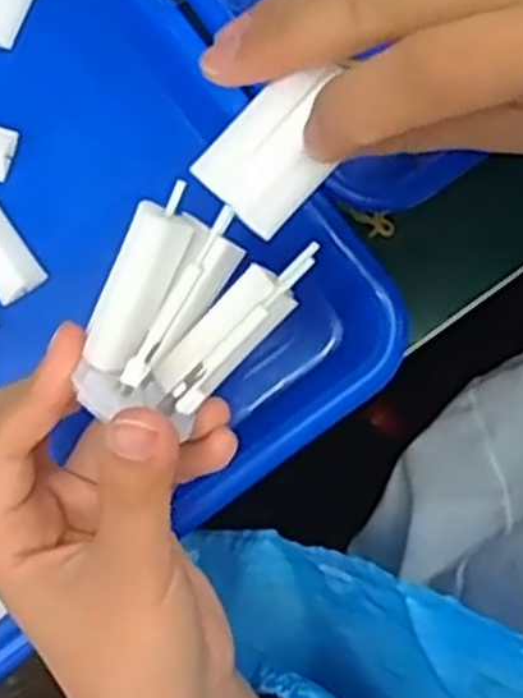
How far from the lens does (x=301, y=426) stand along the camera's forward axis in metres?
0.348

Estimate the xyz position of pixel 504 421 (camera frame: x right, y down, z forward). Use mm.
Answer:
(110, 32, 429)

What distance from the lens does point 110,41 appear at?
1.226 ft

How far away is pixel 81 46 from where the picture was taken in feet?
1.226

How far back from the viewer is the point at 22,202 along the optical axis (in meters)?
0.361

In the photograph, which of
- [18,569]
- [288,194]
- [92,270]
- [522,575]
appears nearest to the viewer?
[288,194]

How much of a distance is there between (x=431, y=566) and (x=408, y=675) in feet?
0.249

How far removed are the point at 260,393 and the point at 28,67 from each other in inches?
6.63

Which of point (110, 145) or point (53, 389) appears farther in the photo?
point (110, 145)

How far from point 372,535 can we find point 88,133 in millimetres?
234

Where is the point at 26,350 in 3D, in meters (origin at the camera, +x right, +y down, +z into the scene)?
(-0.095, 0.001, 0.359)

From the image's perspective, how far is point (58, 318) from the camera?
1.187 ft

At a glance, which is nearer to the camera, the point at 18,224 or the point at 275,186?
the point at 275,186

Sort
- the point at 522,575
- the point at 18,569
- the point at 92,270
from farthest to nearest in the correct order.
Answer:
the point at 92,270 > the point at 522,575 > the point at 18,569

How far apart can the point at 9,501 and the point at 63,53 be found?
20.3 centimetres

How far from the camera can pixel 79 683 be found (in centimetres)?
27.0

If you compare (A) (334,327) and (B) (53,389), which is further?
(A) (334,327)

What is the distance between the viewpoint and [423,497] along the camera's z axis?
43.0cm

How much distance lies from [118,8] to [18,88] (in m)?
0.055

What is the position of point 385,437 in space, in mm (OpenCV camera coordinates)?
(79, 57, 599)

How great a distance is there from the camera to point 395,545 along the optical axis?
0.424 meters

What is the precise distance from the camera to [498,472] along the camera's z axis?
41.9 cm

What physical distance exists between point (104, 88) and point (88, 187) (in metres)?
0.043
